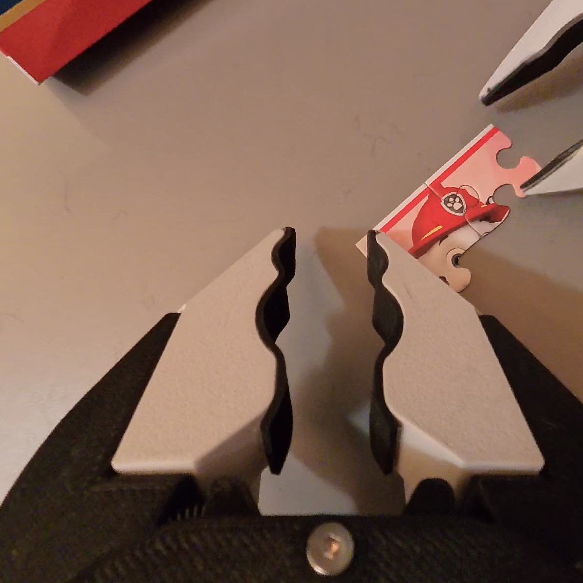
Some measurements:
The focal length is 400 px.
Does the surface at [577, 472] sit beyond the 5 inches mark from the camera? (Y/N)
N
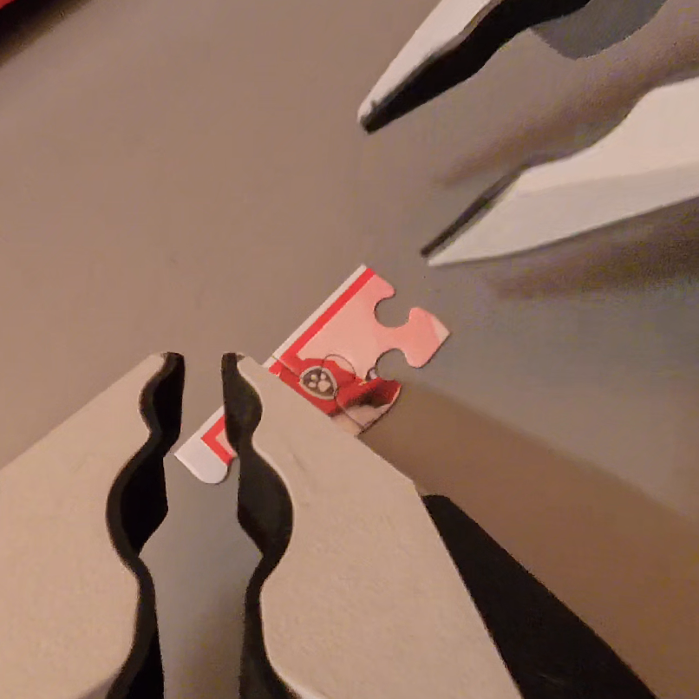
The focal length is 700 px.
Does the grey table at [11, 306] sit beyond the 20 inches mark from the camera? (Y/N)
N
